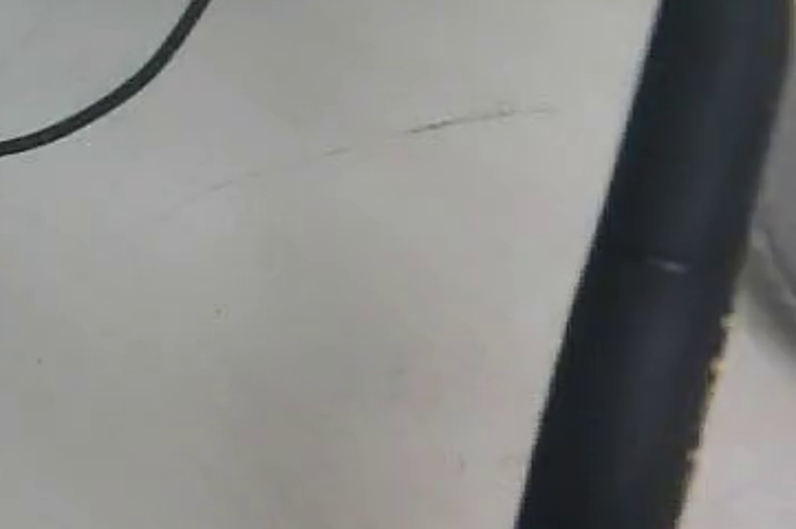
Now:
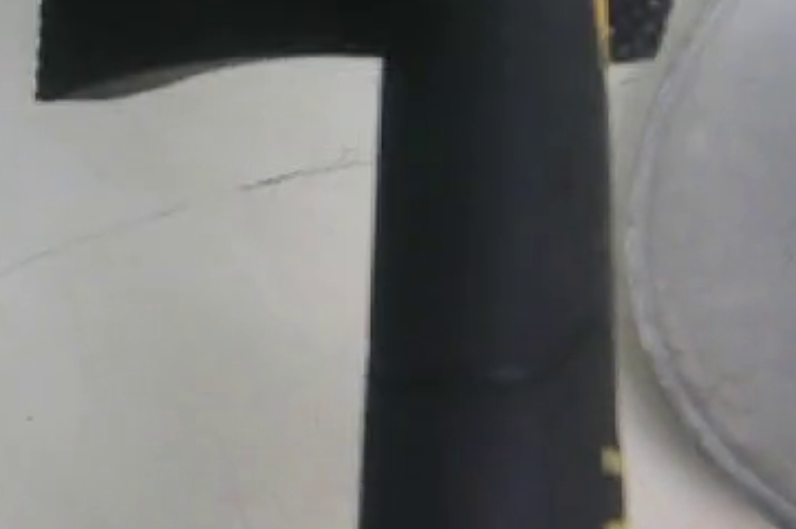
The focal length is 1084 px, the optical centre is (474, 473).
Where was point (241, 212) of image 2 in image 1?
[407, 150]
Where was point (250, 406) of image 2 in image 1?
[411, 303]
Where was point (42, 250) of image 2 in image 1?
[227, 179]
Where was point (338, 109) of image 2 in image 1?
[496, 68]
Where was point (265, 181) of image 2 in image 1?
[429, 125]
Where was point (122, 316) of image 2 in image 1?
[299, 232]
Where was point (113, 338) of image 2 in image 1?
[291, 250]
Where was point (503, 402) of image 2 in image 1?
moved
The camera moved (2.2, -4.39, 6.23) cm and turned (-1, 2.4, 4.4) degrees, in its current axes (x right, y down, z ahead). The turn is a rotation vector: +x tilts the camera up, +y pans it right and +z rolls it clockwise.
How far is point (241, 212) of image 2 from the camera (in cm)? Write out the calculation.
Match in image 1: (407, 150)
Lens distortion: small
Corrected for the turn = (407, 150) rotated by (1, -2.4, -4.4) degrees = (335, 136)
Parallax in x = 335 - 241 = 94 px
Pixels from centre = 335 - 474 = -139 px
Depth = (focal length * move right - pixels from centre * move ahead) / parallax = (1084 * 2.2 - (-139) * 6.23) / 94 = (2384.8 - (-865.97)) / 94 = 3250.77 / 94 = 34.6 cm
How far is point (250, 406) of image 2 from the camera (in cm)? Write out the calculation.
Match in image 1: (411, 303)
Lens distortion: small
Corrected for the turn = (411, 303) rotated by (1, -2.4, -4.4) degrees = (351, 290)
Parallax in y = 290 - 406 = -116 px
Pixels from centre = 290 - 473 = -183 px
Depth = (focal length * move down - pixels from centre * move ahead) / parallax = (1084 * (-4.39) - (-183) * 6.23) / (-116) = (-4758.76 - (-1140.09)) / (-116) = -3618.67 / (-116) = 31.2 cm
